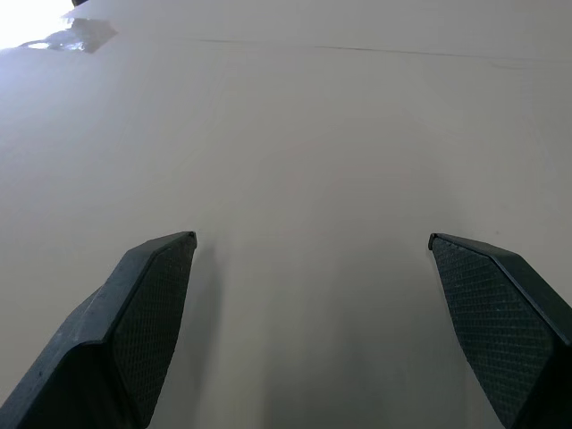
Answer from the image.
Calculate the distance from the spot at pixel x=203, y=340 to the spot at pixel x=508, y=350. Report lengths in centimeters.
approx 7.4 cm
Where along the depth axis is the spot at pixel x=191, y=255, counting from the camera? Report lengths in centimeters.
Its depth is about 9.2 cm.
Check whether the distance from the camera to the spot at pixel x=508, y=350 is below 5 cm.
no
